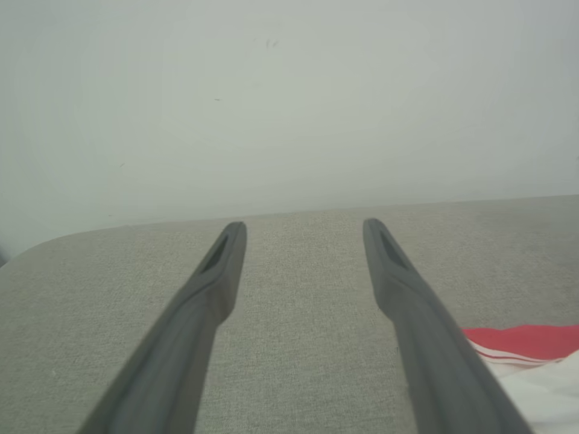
Input: Am I right that the spot at pixel 576,267 is closer to the camera than the spot at pixel 180,29, or not?
a) No
b) Yes
Output: b)
Input: Am I right that the spot at pixel 520,150 is closer to the camera than the spot at pixel 91,293, or not?
a) Yes
b) No
Output: b)
Input: Am I right that the spot at pixel 562,102 is closer to the camera than the spot at pixel 382,408, or not?
a) Yes
b) No
Output: b)
Input: please estimate depth for the spot at pixel 566,113
a) 59 cm
b) 127 cm
Output: a)
Input: Can you estimate how far the spot at pixel 180,29 is from the spot at pixel 562,102?
a) 80 cm
b) 156 cm
c) 41 cm
Output: a)
Input: Not the pixel distance, the real one: how far is the spot at pixel 91,293 from the spot at pixel 566,113?
a) 60 cm
b) 94 cm
c) 231 cm
d) 147 cm
Output: b)
